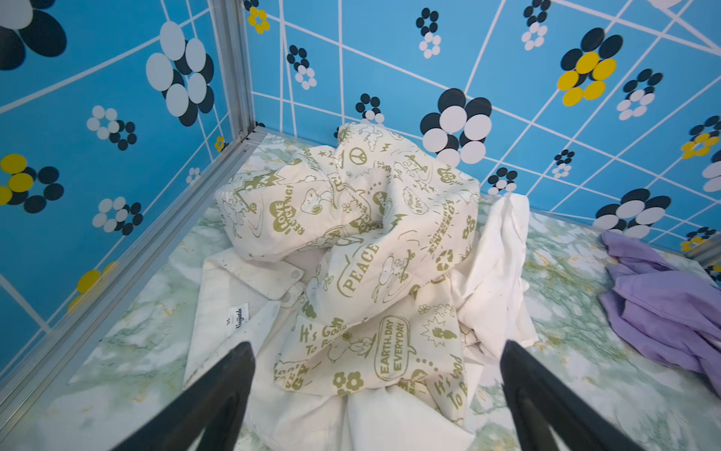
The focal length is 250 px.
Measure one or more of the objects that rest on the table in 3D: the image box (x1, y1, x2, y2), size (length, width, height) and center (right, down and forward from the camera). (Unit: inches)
white cloth: [216, 124, 480, 424]; [14.4, 12.3, 6.2]; [-0.3, -0.3, 13.9] in

